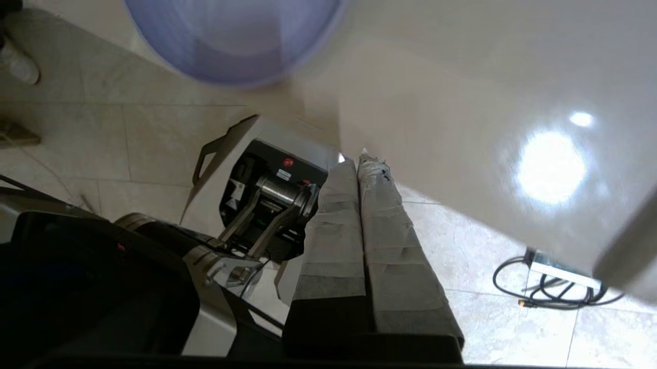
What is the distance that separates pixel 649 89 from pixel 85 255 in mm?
534

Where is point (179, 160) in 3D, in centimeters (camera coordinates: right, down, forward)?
(-64.1, -11.4, 142.8)

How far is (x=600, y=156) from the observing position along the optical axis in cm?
22.3

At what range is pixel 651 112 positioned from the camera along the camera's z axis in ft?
0.690

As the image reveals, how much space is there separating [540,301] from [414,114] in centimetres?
123.4

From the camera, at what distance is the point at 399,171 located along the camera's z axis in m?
0.255

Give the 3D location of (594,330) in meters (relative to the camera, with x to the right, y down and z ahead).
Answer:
(0.938, 0.504, 1.139)

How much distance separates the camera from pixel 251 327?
0.388m

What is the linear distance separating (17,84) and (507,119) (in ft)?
6.886

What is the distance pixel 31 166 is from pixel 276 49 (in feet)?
6.462

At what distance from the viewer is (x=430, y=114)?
0.787 ft

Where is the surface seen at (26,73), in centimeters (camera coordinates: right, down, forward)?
(-135.8, -51.5, 148.1)

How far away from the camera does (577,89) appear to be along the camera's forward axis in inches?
8.51

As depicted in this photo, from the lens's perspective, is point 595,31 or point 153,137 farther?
point 153,137

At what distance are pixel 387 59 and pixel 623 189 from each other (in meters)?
0.189

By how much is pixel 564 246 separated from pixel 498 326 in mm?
1153

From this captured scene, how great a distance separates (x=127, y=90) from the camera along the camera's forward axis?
1409mm

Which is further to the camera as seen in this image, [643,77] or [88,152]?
[88,152]

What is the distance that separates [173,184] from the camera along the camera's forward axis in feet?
4.801

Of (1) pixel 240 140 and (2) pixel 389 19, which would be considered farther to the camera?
(1) pixel 240 140

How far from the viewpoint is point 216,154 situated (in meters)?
1.289
